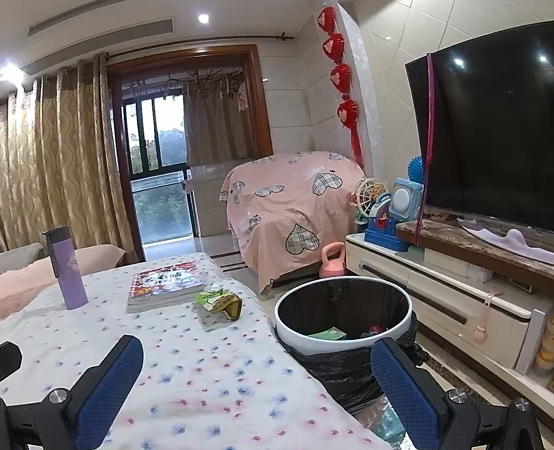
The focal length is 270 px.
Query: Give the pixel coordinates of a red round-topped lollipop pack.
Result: This image doesn't seem to have a red round-topped lollipop pack in it.
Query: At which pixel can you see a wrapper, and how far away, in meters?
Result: (219, 301), 0.414 meters
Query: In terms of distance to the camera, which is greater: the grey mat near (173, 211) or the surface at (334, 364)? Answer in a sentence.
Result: No grey mat in view, so I can't say.
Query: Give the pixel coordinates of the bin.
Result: (343, 314)
